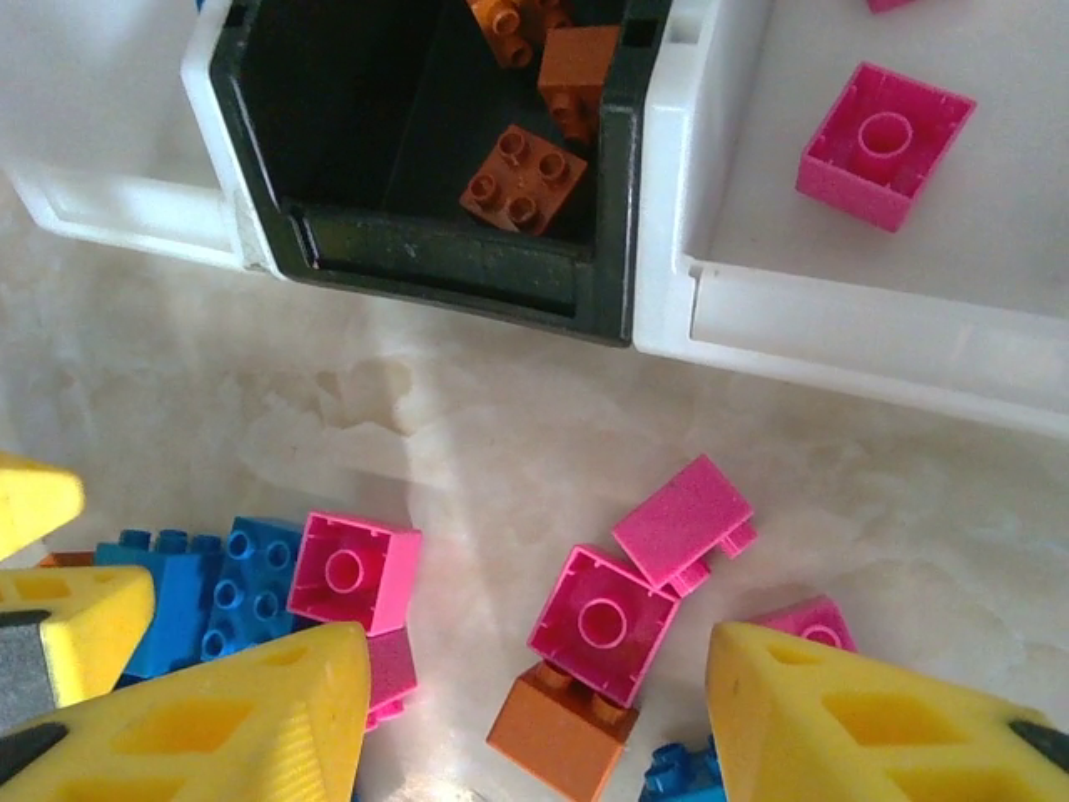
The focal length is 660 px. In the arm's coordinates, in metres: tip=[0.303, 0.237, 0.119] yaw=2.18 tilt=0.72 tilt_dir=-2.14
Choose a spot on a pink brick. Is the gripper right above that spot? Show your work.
Pink brick: pixel (603, 622)
Spot straight below the gripper: (641, 605)
Gap right in the picture ≈ -0.010 m
Gap up in the picture ≈ -0.004 m
Picture right, in the arm's axes = (cos(yaw), sin(yaw)) = (cos(2.18), sin(2.18)) = (-0.572, 0.820)
Picture up, in the arm's axes = (-sin(yaw), cos(yaw)) = (-0.820, -0.572)
Move = gap right × picture right + gap up × picture up = -0.010 × (-0.572, 0.820) + (-0.004) × (-0.820, -0.572) = (0.009, -0.006) m
Goal = tip + move = (0.303, 0.237) + (0.009, -0.006) = (0.312, 0.231) m
Length of the move = √(0.009² + (-0.006)²) = 0.011 m
Lined up (within 0.02 m)? 0.011 < 0.02, so yes
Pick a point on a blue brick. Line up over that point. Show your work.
Blue brick: pixel (680, 776)
Spot straight below the gripper: (641, 605)
Gap right in the picture ≈ 0.009 m
Gap up in the picture ≈ -0.040 m
Picture right, in the arm's axes = (cos(yaw), sin(yaw)) = (cos(2.18), sin(2.18)) = (-0.572, 0.820)
Picture up, in the arm's axes = (-sin(yaw), cos(yaw)) = (-0.820, -0.572)
Move = gap right × picture right + gap up × picture up = 0.009 × (-0.572, 0.820) + (-0.040) × (-0.820, -0.572) = (0.028, 0.030) m
Goal = tip + move = (0.303, 0.237) + (0.028, 0.030) = (0.331, 0.267) m
Length of the move = √(0.028² + 0.030²) = 0.041 m
Already lined up (within 0.02 m)? 0.041 ≥ 0.02, so no
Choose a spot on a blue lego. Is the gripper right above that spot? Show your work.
Blue lego: pixel (251, 614)
Spot straight below the gripper: (641, 605)
Gap right in the picture ≈ -0.126 m
Gap up in the picture ≈ -0.006 m
Picture right, in the arm's axes = (cos(yaw), sin(yaw)) = (cos(2.18), sin(2.18)) = (-0.572, 0.820)
Picture up, in the arm's axes = (-sin(yaw), cos(yaw)) = (-0.820, -0.572)
Move = gap right × picture right + gap up × picture up = -0.126 × (-0.572, 0.820) + (-0.006) × (-0.820, -0.572) = (0.077, -0.100) m
Goal = tip + move = (0.303, 0.237) + (0.077, -0.100) = (0.380, 0.137) m
Length of the move = √(0.077² + (-0.100)²) = 0.126 m
Lined up (within 0.02 m)? 0.126 ≥ 0.02, so no
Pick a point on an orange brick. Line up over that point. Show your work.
Orange brick: pixel (555, 727)
Spot straight below the gripper: (641, 605)
Gap right in the picture ≈ -0.021 m
Gap up in the picture ≈ -0.030 m
Picture right, in the arm's axes = (cos(yaw), sin(yaw)) = (cos(2.18), sin(2.18)) = (-0.572, 0.820)
Picture up, in the arm's axes = (-sin(yaw), cos(yaw)) = (-0.820, -0.572)
Move = gap right × picture right + gap up × picture up = -0.021 × (-0.572, 0.820) + (-0.030) × (-0.820, -0.572) = (0.037, 0.000) m
Goal = tip + move = (0.303, 0.237) + (0.037, 0.000) = (0.340, 0.237) m
Length of the move = √(0.037² + 0.000²) = 0.037 m
Already lined up (within 0.02 m)? 0.037 ≥ 0.02, so no
